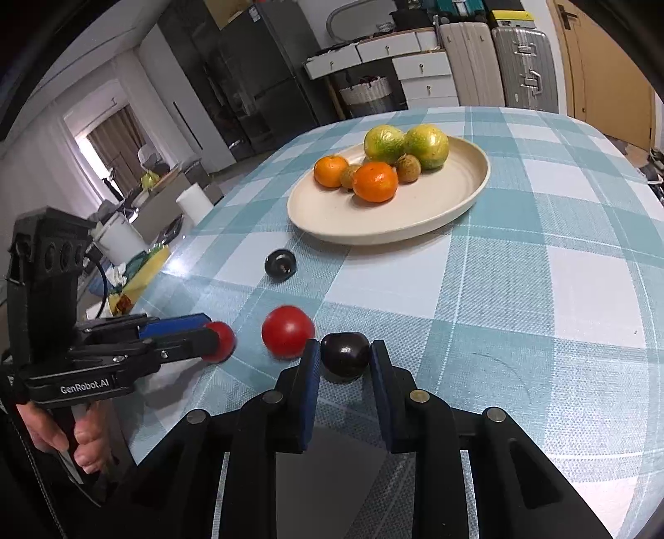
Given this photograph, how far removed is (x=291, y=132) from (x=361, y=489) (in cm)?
256.8

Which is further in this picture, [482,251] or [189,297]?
[189,297]

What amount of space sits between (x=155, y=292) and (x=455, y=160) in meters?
0.444

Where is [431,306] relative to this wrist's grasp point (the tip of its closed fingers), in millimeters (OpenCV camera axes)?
(55, -24, 27)

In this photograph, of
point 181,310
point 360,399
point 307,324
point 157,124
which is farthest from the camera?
point 157,124

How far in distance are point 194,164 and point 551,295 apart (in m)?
1.935

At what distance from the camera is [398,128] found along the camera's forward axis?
40.1 centimetres

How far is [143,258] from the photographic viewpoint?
507 mm

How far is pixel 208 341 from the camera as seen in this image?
15.4cm

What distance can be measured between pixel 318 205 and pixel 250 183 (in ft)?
0.901

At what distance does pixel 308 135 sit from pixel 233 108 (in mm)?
2487

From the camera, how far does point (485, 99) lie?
44.98 inches

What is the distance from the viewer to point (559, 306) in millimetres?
118

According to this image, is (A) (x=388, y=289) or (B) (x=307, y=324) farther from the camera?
(A) (x=388, y=289)

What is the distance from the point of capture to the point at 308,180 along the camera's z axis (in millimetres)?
281

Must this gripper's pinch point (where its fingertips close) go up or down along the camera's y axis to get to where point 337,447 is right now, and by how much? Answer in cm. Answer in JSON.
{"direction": "down", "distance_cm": 4.8}

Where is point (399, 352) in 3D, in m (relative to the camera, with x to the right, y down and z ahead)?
(0.032, 0.038, 0.143)

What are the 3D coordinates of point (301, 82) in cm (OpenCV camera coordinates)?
(-34.7, -166.4, 155.8)

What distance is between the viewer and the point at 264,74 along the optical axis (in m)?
1.574

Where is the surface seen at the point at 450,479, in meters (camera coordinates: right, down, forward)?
(0.025, 0.045, 0.043)

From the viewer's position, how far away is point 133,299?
44.4cm

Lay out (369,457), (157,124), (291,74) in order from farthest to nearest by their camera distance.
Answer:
(157,124), (291,74), (369,457)

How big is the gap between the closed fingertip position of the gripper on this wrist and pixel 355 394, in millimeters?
23

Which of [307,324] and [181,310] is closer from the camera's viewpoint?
[307,324]

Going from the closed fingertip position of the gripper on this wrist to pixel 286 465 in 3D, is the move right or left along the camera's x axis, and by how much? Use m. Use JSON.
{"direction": "left", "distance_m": 0.033}

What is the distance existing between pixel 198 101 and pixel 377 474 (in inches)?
138.19

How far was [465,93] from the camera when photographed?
1179 millimetres
